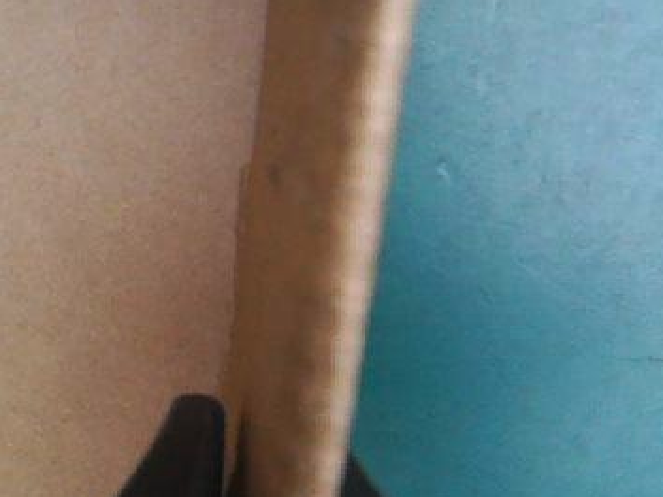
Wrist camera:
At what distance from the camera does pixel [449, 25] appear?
The depth is 16.4 centimeters.
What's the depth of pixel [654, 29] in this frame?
It's roughly 16.3 centimeters from the lens.
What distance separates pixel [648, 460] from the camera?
The camera is 17.4 centimeters from pixel [648, 460].
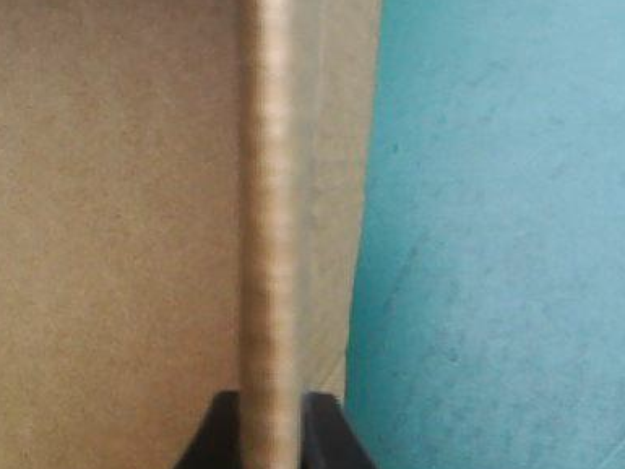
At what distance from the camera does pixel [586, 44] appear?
The depth is 29.4 centimeters.
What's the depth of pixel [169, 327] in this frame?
It's roughly 17.2 centimeters from the lens.
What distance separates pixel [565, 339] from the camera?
The camera is 26.4 centimeters from pixel [565, 339].
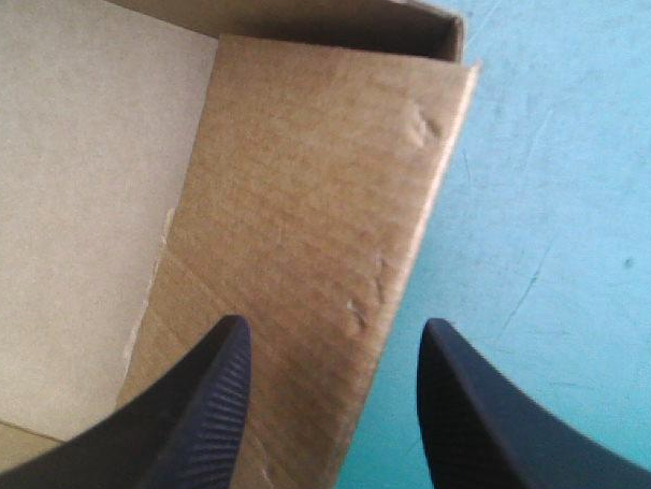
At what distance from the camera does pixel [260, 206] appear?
The depth is 15.2 centimeters.
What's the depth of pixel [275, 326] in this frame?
It's roughly 13.8 centimeters from the lens.
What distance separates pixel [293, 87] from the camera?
The camera is 14.4 centimeters from pixel [293, 87].
